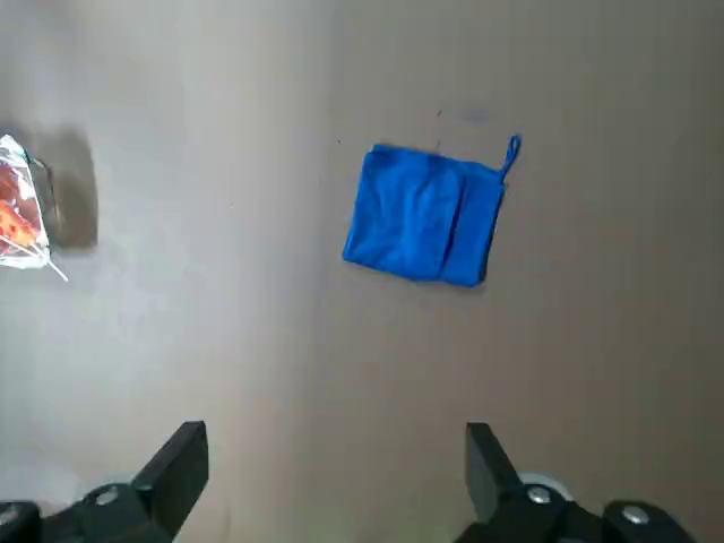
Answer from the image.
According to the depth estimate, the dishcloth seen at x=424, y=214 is 52.8 centimeters from the camera.
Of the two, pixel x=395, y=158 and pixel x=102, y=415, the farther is pixel x=102, y=415.
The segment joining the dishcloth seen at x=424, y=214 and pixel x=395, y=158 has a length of 7.5 centimeters.
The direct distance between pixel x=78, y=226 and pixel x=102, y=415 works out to 26.9 centimeters.
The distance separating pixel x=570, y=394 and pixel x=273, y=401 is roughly 39.7 centimeters.
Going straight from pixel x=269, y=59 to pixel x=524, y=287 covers 41.5 centimeters.
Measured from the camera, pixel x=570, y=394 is 57.1 centimeters away.
